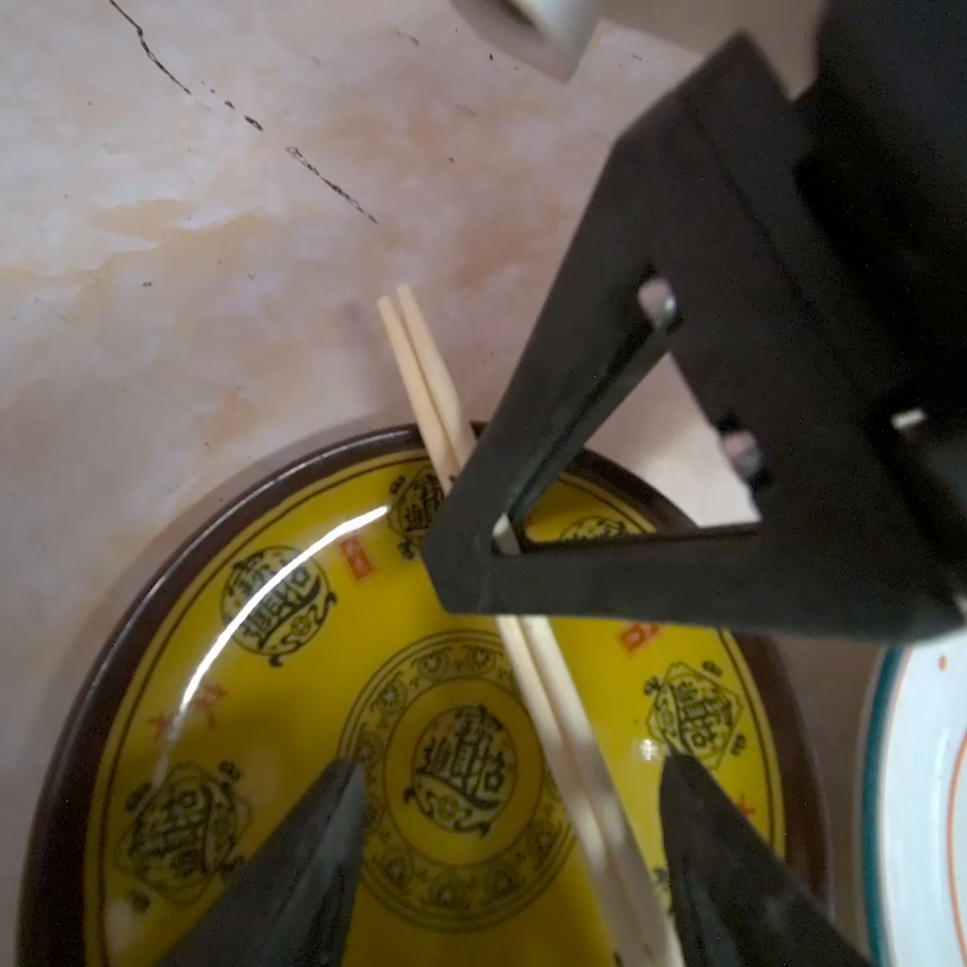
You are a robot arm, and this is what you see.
[request] What's the z-distance of the yellow plate near (247, 670) from the camera? Round it.
[reply] Approximately 5 in.
[request] How should I move — left/right, up/down — so the gripper aims at the yellow plate near (247, 670)? Round it.
[reply] 2 in left, 0 in up.
